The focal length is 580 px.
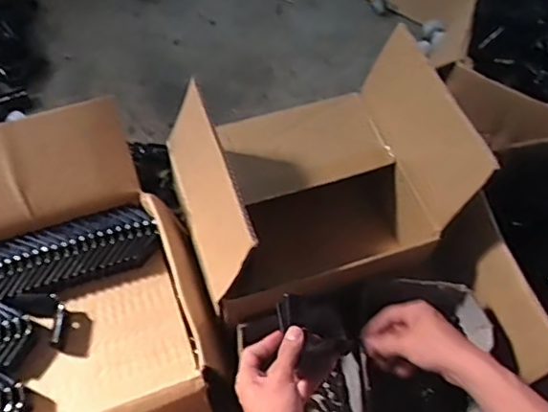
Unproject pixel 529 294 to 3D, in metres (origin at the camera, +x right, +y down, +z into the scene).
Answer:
(0.325, 0.113, 0.754)

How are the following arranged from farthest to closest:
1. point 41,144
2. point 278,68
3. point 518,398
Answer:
1. point 278,68
2. point 41,144
3. point 518,398

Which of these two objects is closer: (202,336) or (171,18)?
(202,336)

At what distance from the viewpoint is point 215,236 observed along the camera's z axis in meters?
0.682

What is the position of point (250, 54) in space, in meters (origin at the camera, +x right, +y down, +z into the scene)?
(-0.046, -0.288, 1.104)

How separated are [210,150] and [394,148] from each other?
29.7 centimetres

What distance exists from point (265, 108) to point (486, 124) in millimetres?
389

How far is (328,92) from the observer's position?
103.2cm

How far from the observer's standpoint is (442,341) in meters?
0.601

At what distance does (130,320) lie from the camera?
0.759 m

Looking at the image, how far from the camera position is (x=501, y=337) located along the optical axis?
78.5 centimetres

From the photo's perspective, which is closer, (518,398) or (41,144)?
(518,398)

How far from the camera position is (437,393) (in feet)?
2.584

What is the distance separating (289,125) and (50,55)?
611 millimetres

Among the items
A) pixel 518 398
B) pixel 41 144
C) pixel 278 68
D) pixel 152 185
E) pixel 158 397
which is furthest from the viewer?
pixel 278 68

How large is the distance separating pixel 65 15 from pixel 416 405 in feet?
3.443

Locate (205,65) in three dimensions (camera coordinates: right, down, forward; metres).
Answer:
(-0.127, -0.258, 1.064)

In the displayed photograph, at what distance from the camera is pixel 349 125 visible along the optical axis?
2.773ft

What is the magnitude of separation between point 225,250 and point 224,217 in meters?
0.040

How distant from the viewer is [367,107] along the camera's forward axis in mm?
838

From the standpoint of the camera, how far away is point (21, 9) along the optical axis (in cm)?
108.8

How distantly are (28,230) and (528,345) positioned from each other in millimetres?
677

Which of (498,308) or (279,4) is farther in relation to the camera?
(279,4)
